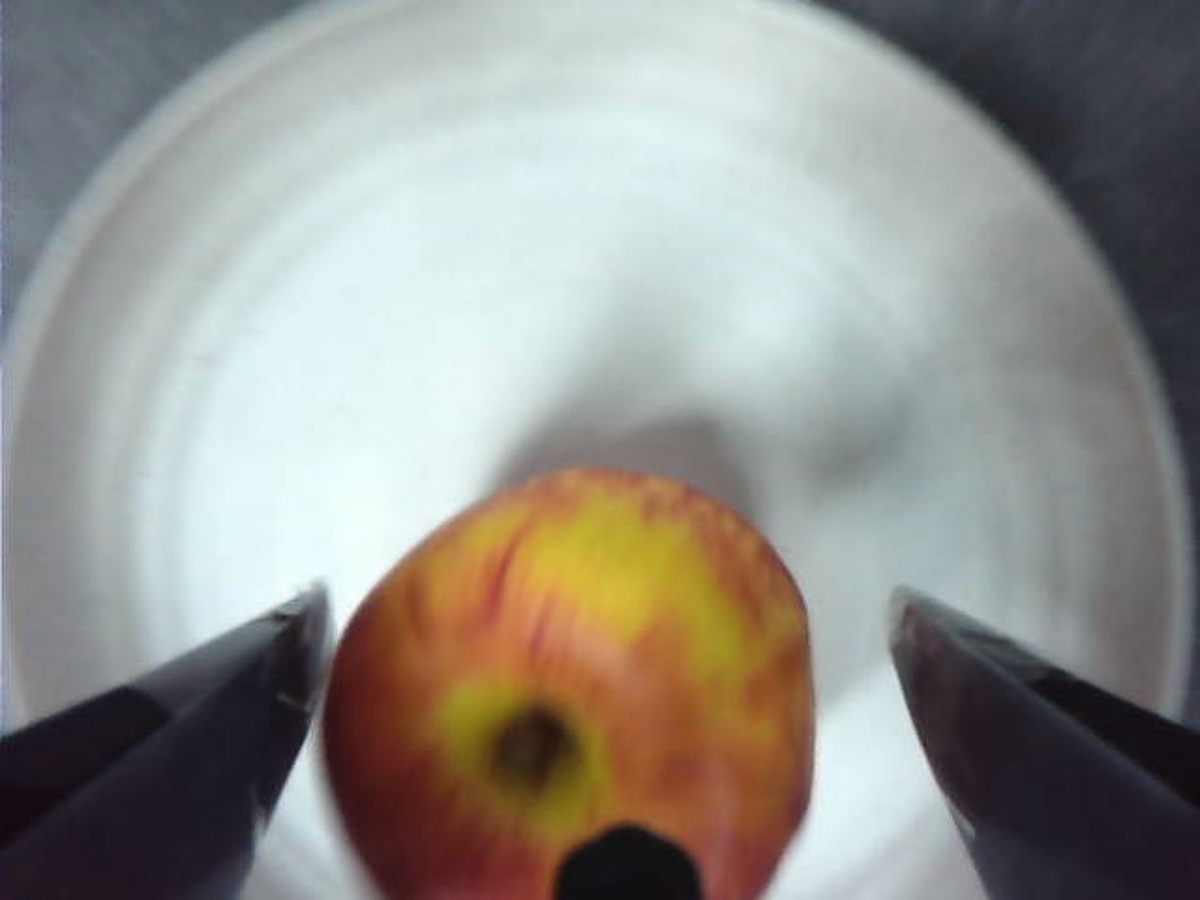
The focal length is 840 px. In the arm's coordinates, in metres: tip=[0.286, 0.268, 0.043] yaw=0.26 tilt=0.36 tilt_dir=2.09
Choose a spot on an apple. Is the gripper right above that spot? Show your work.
Apple: at (584, 696)
Spot straight below the gripper: (614, 611)
Error right in the image ≈ -0.001 m
Error up in the image ≈ -0.003 m
Image right, in the arm's axes = (cos(yaw), sin(yaw)) = (cos(0.26), sin(0.26)) = (0.966, 0.257)
Image up, in the arm's axes = (-sin(yaw), cos(yaw)) = (-0.257, 0.966)
Move = error right × image right + error up × image up = -0.001 × (0.966, 0.257) + (-0.003) × (-0.257, 0.966) = (0.000, -0.003) m
Goal = tip + move = (0.286, 0.268) + (0.000, -0.003) = (0.286, 0.265) m
Distance to move = √(0.000² + (-0.003)²) = 0.003 m
Lined up (within 0.02 m)? 0.003 < 0.02, so yes
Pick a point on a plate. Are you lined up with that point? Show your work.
Plate: at (565, 225)
Spot straight below the gripper: (614, 611)
Error right in the image ≈ -0.013 m
Error up in the image ≈ 0.067 m
Image right, in the arm's axes = (cos(yaw), sin(yaw)) = (cos(0.26), sin(0.26)) = (0.966, 0.257)
Image up, in the arm's axes = (-sin(yaw), cos(yaw)) = (-0.257, 0.966)
Move = error right × image right + error up × image up = -0.013 × (0.966, 0.257) + 0.067 × (-0.257, 0.966) = (-0.030, 0.061) m
Goal = tip + move = (0.286, 0.268) + (-0.030, 0.061) = (0.256, 0.329) m
Distance to move = √((-0.030)² + 0.061²) = 0.068 m
Lined up (within 0.02 m)? 0.068 ≥ 0.02, so no
